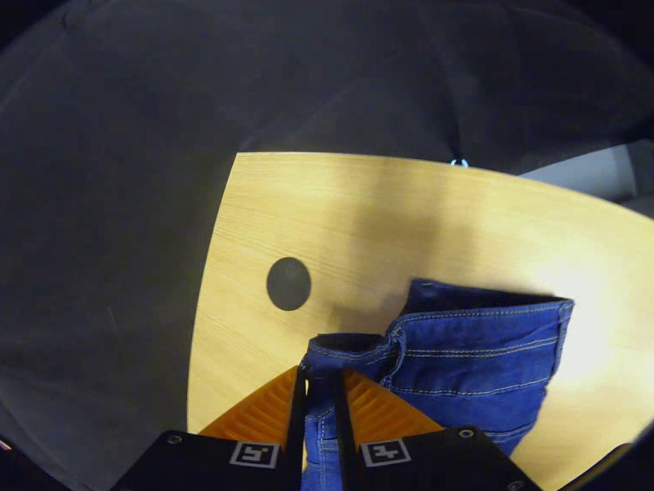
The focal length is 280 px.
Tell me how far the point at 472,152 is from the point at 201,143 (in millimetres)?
689

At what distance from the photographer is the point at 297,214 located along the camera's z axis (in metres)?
0.278

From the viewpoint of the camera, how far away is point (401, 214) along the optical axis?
0.726 ft

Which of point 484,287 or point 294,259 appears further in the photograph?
point 294,259

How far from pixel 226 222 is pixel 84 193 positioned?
0.616 feet

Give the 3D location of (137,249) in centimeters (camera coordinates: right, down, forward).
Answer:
(-21.6, 0.3, 25.7)

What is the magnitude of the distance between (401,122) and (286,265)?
0.402m

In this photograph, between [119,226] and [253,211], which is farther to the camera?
[253,211]

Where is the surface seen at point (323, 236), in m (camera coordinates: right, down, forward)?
(-0.003, -0.009, 0.257)

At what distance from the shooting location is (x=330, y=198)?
26.0 centimetres

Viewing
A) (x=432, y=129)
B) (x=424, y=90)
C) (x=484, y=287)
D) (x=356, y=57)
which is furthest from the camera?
(x=432, y=129)

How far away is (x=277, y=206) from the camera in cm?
29.5

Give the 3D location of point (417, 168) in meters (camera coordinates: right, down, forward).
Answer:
(0.080, -0.077, 0.220)

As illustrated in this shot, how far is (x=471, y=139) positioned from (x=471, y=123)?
66mm

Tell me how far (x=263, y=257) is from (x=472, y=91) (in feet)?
1.892

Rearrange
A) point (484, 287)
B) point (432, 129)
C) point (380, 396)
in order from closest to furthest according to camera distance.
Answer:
point (380, 396) → point (484, 287) → point (432, 129)

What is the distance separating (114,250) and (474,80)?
2.304 feet

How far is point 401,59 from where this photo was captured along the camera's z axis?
1.099ft

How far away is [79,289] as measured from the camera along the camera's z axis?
0.650 feet

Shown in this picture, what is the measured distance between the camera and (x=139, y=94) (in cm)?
19.8

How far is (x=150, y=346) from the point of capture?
0.281 meters

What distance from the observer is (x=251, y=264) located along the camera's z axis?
301 mm

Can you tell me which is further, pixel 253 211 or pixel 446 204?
pixel 253 211
